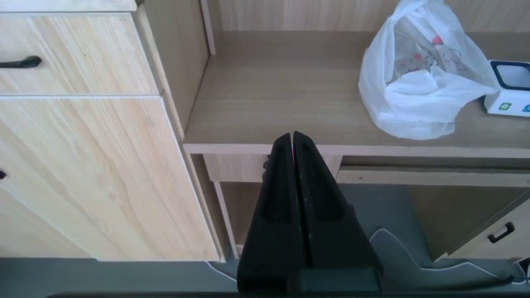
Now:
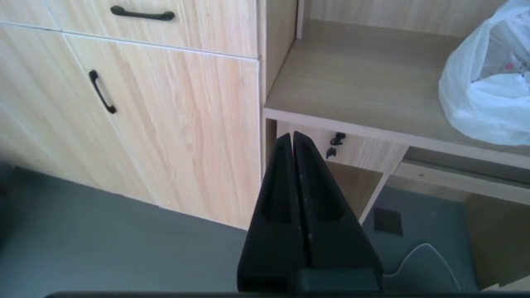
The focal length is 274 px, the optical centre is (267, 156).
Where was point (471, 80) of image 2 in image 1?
[386, 82]
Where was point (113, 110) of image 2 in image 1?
[2, 175]
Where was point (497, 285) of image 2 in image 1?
[446, 253]
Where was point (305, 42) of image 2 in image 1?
[220, 58]
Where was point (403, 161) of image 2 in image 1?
[341, 168]
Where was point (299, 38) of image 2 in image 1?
[213, 54]
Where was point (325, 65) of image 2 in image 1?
[245, 81]
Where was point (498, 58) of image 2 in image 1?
[406, 49]
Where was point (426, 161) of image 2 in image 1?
[362, 164]
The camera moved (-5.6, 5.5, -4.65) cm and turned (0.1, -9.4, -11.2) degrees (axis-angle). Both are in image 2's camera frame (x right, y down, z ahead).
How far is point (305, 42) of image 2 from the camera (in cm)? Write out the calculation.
Match in image 1: (220, 58)
Lens distortion: small
Without the rotation = (220, 58) rotated by (-0.1, 9.4, 11.2) degrees = (285, 57)
Parallax in x = 285 − 305 = -20 px
Pixels from centre = 285 − 267 = 18 px
Depth = (focal length × move right − pixels from centre × move ahead) / parallax = (274 × (-5.6) − 18 × (-4.65)) / (-20) = (-1534.4 − (-83.7)) / (-20) = -1450.7 / (-20) = 72.5 cm
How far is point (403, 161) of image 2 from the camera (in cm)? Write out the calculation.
Match in image 1: (341, 168)
Lens distortion: small
Without the rotation = (341, 168) rotated by (-0.1, 9.4, 11.2) degrees = (388, 189)
Parallax in y = 189 − 161 = 28 px
Pixels from centre = 189 − 156 = 33 px
Depth = (focal length × move down − pixels from centre × move ahead) / parallax = (274 × 5.5 − 33 × (-4.65)) / 28 = (1507 − (-153.45)) / 28 = 1660.45 / 28 = 59.3 cm
